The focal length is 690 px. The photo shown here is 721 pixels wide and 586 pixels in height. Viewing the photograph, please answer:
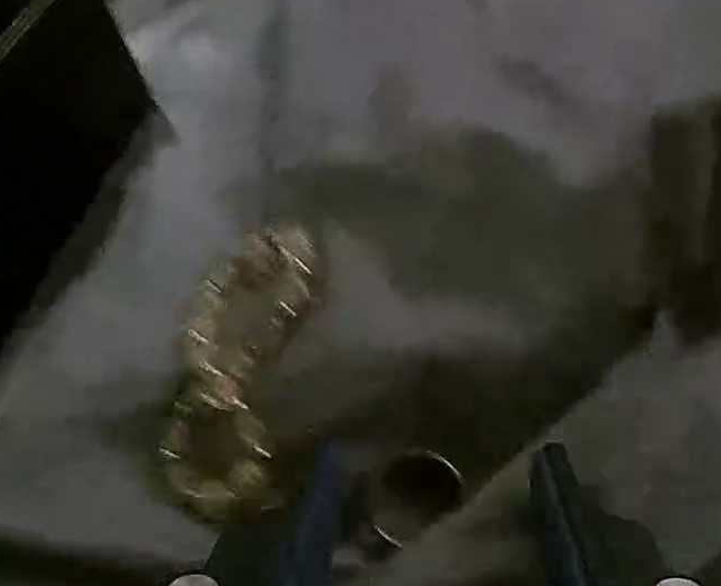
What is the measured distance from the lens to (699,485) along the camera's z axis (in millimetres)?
117

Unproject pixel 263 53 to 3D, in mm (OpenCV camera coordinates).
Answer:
(-32, -76, 211)

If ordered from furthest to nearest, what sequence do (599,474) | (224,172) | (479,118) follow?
(224,172) > (479,118) > (599,474)

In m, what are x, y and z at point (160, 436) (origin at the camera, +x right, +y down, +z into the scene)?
(-0.045, 0.032, 0.148)

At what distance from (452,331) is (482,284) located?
0.47 inches

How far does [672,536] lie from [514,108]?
10.4cm

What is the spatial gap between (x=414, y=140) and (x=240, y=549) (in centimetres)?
10.8

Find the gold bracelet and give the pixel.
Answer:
(237,381)

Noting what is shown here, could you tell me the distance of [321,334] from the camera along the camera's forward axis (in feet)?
0.483

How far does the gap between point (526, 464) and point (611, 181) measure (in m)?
0.061

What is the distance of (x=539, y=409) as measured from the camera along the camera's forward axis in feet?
0.450

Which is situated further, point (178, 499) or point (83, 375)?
point (83, 375)

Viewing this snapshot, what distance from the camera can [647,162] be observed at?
0.450 ft

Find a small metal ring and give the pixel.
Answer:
(424,475)

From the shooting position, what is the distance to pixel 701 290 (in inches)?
5.43

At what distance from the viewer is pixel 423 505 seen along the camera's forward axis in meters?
0.132

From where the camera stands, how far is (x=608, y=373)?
0.454 ft

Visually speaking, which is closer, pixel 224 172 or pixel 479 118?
pixel 479 118

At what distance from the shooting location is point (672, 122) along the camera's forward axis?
142mm
